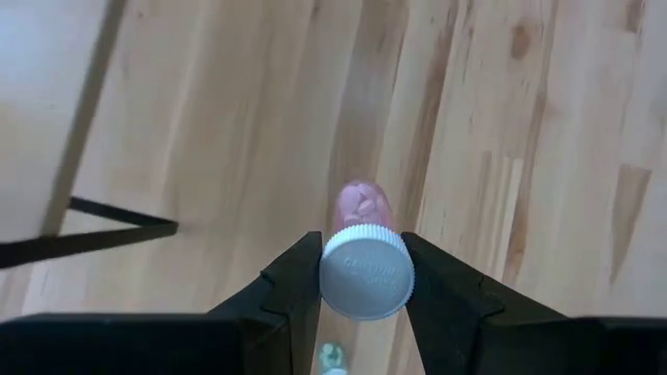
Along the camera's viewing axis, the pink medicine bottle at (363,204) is 124mm out.
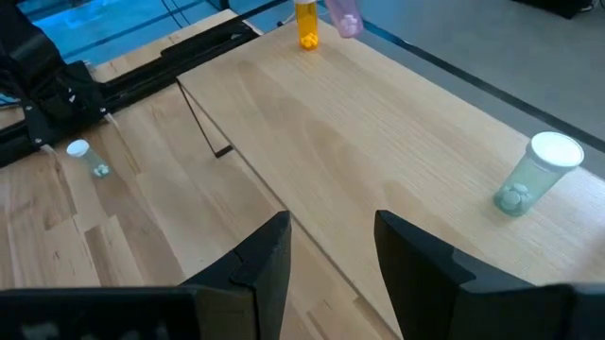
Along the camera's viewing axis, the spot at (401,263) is 82mm out.
